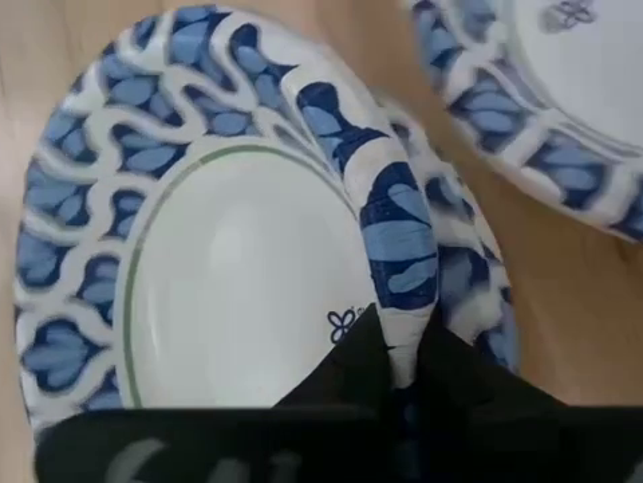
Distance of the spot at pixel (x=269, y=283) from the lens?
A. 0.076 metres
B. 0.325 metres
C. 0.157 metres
C
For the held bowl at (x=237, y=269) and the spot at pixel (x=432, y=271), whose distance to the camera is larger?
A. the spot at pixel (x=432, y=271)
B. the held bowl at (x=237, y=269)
B
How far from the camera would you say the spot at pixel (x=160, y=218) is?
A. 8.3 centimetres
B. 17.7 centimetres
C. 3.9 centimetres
B
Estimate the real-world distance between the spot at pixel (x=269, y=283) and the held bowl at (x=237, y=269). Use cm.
1.5 centimetres
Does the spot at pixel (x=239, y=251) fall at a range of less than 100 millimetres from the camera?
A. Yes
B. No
B
